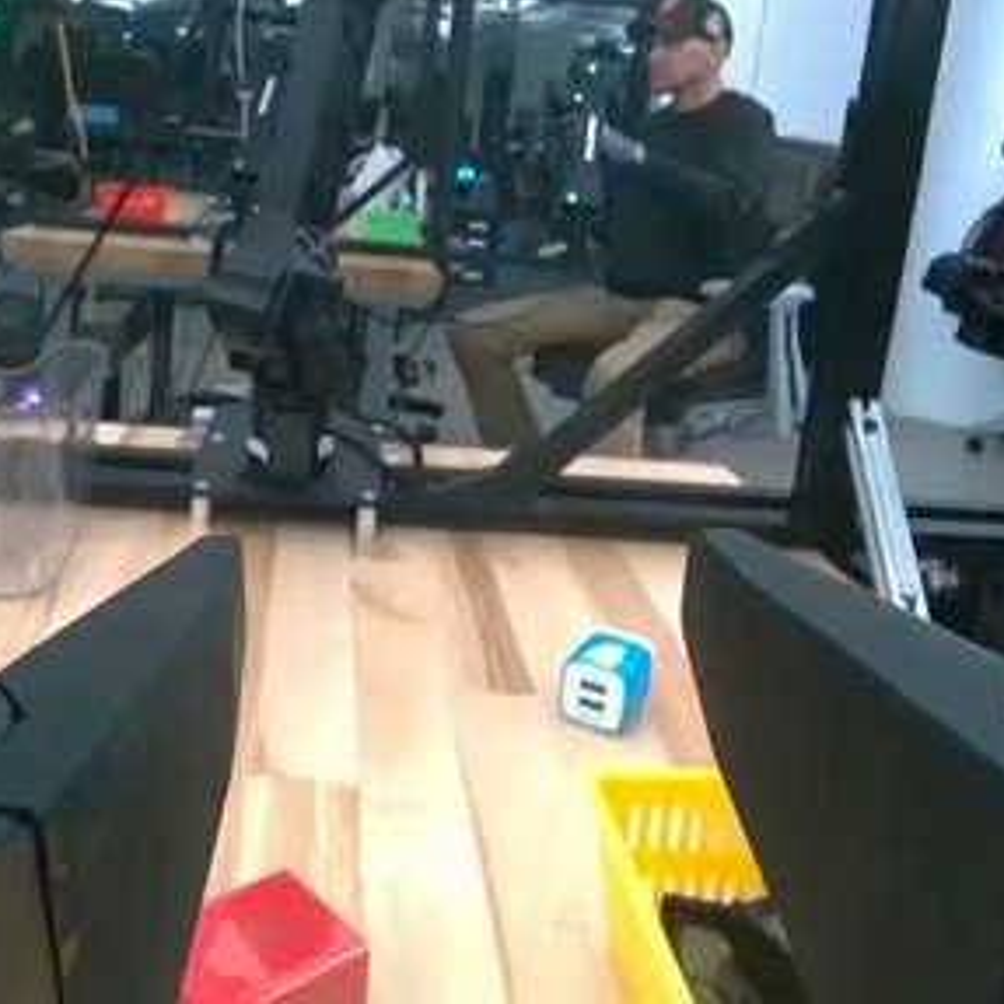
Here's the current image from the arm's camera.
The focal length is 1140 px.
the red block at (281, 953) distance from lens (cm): 33.3
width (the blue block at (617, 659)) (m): 0.041
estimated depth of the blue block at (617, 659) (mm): 520
